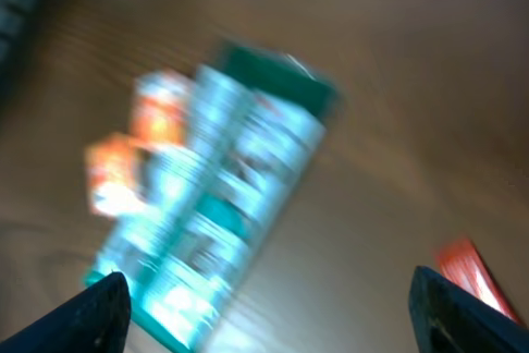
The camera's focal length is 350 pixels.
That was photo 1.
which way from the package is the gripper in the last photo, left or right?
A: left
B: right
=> B
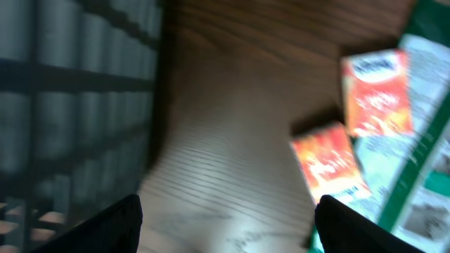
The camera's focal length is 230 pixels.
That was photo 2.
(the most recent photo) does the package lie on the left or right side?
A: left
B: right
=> B
